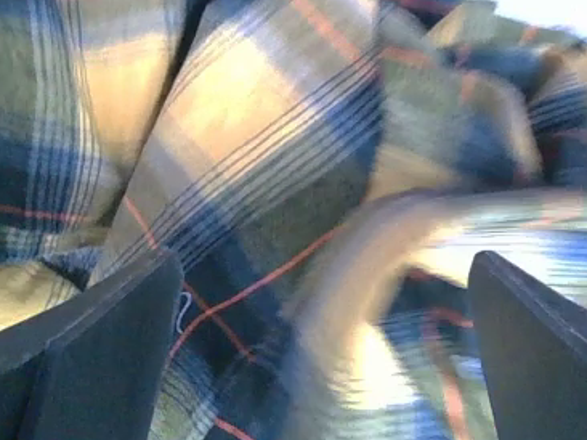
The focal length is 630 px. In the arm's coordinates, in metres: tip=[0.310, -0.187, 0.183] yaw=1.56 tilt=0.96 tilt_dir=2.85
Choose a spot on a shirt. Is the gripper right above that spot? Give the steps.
Shirt: at (64, 103)
Where the gripper would land: (243, 238)
Error right in the image ≈ -0.061 m
Error up in the image ≈ 0.049 m
Image right, in the arm's axes = (cos(yaw), sin(yaw)) = (cos(1.56), sin(1.56)) = (0.011, 1.000)
Image up, in the arm's axes = (-sin(yaw), cos(yaw)) = (-1.000, 0.011)
Move = error right × image right + error up × image up = -0.061 × (0.011, 1.000) + 0.049 × (-1.000, 0.011) = (-0.050, -0.060) m
Goal = tip + move = (0.310, -0.187) + (-0.050, -0.060) = (0.260, -0.247) m
Distance to move = √((-0.050)² + (-0.060)²) = 0.078 m
Lined up (within 0.02 m)? 0.078 ≥ 0.02, so no
